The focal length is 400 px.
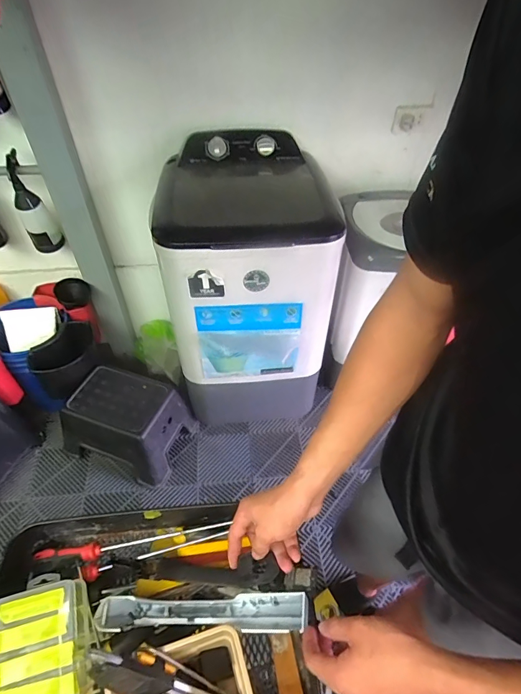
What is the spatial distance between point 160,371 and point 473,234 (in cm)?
159.7

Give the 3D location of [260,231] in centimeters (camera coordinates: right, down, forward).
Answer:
(0.0, -27.5, 99.3)

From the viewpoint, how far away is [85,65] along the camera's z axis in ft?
3.082

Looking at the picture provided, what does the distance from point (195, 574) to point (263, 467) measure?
85.1 cm

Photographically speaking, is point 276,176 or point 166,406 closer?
point 276,176

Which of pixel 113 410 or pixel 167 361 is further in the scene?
pixel 167 361

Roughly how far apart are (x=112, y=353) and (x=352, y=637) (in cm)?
152.9

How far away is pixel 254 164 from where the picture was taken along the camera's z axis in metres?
1.206

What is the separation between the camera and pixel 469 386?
302mm

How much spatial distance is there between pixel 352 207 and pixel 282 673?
120.1 cm

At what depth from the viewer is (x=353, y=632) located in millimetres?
386

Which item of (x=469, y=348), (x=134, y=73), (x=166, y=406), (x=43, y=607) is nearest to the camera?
(x=469, y=348)

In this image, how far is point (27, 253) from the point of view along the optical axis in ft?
4.787

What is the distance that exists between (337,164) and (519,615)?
1278 mm

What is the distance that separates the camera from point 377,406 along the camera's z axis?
0.443 metres

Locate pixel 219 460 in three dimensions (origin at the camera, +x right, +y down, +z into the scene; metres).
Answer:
(-0.149, 0.415, 1.441)

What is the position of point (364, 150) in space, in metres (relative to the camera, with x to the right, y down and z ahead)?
(0.327, -0.612, 1.314)

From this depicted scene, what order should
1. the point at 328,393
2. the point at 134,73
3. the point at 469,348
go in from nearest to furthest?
the point at 469,348
the point at 134,73
the point at 328,393

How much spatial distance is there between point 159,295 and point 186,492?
0.790 m

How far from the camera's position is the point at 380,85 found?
3.897 feet

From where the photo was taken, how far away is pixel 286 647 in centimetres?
54.2

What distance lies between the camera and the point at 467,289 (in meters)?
0.284

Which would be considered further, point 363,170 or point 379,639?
point 363,170
